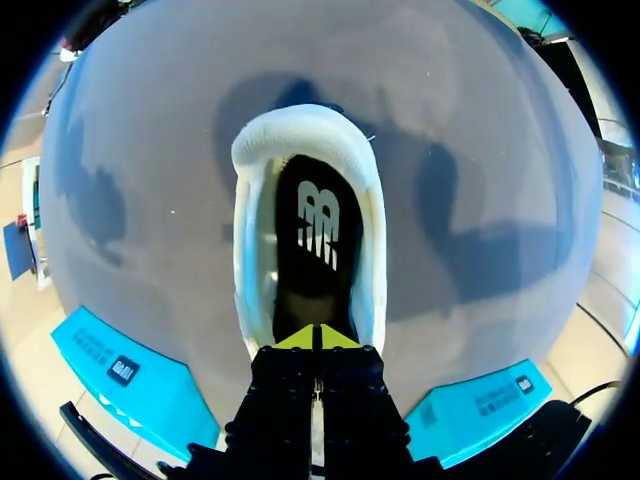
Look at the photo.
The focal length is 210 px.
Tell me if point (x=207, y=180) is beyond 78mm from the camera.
Yes
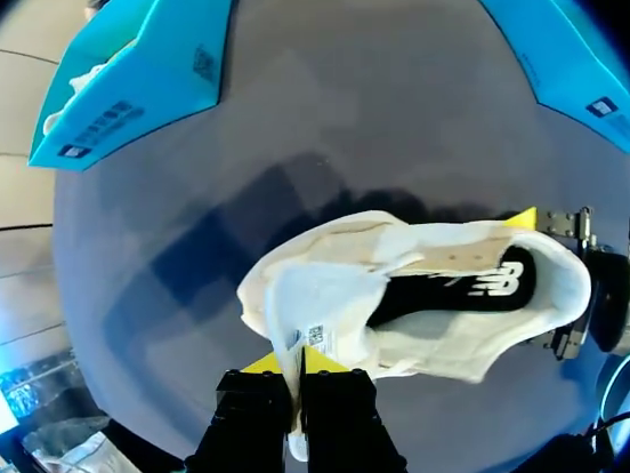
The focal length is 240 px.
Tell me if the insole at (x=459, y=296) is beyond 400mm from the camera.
No
